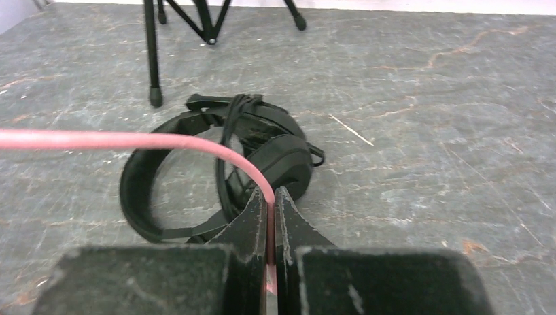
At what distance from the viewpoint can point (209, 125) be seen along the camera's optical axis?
33.6 cm

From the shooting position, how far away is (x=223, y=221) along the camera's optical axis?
228 mm

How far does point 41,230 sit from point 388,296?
14.51 inches

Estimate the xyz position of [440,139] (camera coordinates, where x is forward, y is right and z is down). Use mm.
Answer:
(326, 181, -20)

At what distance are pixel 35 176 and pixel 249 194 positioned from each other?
0.951 feet

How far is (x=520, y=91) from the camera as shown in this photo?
36.5 centimetres

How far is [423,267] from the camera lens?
0.032m

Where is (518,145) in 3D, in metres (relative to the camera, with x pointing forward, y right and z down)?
(0.312, 0.256, -0.013)

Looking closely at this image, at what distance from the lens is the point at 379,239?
0.259 metres

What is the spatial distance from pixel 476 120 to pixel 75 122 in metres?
0.510

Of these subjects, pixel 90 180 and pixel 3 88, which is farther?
pixel 3 88

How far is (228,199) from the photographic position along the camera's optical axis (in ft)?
0.731

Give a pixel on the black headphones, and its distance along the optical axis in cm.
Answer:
(282,164), 23.0 cm

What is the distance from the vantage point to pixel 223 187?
22.4 cm

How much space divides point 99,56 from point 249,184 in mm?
458

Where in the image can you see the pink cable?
(124,140)

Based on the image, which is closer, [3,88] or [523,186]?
[523,186]

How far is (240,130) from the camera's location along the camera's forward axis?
272 millimetres

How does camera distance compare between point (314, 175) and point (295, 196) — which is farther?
point (314, 175)
